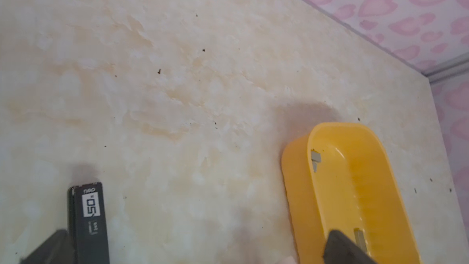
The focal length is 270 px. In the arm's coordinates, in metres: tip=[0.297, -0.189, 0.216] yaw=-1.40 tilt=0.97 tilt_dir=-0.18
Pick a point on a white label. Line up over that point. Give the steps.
White label: pixel (90, 199)
Spot straight below the gripper: (105, 233)
Offset right in the image: about -0.015 m
Offset up in the image: about 0.025 m
Image right, in the arm's axes = (cos(yaw), sin(yaw)) = (cos(-1.40), sin(-1.40)) = (0.170, -0.985)
Image up, in the arm's axes = (-sin(yaw), cos(yaw)) = (0.985, 0.170)
Move = offset right * image right + offset up * image up = -0.015 * (0.170, -0.985) + 0.025 * (0.985, 0.170) = (0.022, 0.019) m
Goal = tip + move = (0.297, -0.189) + (0.022, 0.019) = (0.319, -0.170) m
Length of the move = sqrt(0.022^2 + 0.019^2) = 0.029 m
Lined up to begin with (within 0.02 m)? 0.029 >= 0.02, so no
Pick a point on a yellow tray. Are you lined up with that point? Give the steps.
Yellow tray: pixel (346, 198)
Spot straight below the gripper: (105, 233)
Offset right in the image: about 0.365 m
Offset up in the image: about 0.035 m
Image right, in the arm's axes = (cos(yaw), sin(yaw)) = (cos(-1.40), sin(-1.40)) = (0.170, -0.985)
Image up, in the arm's axes = (-sin(yaw), cos(yaw)) = (0.985, 0.170)
Move = offset right * image right + offset up * image up = 0.365 * (0.170, -0.985) + 0.035 * (0.985, 0.170) = (0.097, -0.354) m
Goal = tip + move = (0.297, -0.189) + (0.097, -0.354) = (0.394, -0.543) m
Length of the move = sqrt(0.097^2 + (-0.354)^2) = 0.367 m
Lined up (within 0.02 m)? 0.367 >= 0.02, so no
